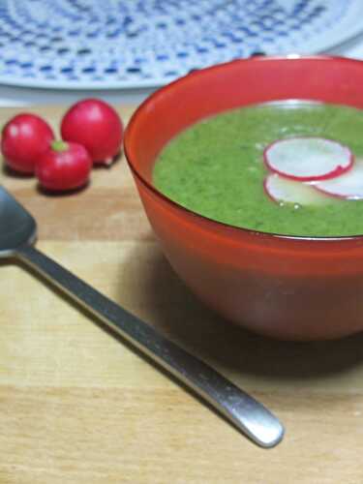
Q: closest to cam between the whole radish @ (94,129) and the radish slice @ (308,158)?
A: radish slice
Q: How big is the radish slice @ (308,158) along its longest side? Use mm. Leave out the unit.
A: 32
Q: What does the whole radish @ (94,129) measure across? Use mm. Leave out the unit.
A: 28
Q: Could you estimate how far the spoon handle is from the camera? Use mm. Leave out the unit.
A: 395
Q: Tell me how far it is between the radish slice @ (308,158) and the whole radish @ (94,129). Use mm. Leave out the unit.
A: 118
